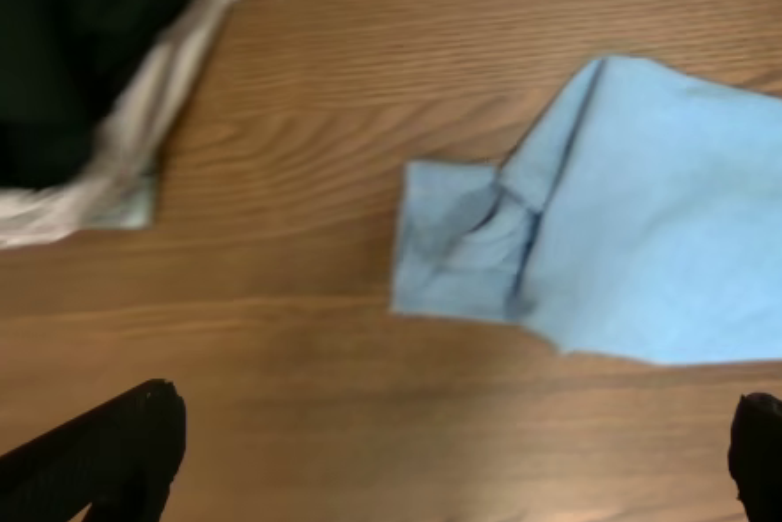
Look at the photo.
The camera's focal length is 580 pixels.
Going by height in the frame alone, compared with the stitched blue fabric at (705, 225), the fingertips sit lower.
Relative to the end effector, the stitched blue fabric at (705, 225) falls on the right.
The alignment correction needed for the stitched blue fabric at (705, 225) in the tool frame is 15.8 centimetres to the right and 10.1 centimetres down.
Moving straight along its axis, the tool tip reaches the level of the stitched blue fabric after 26.1 centimetres.
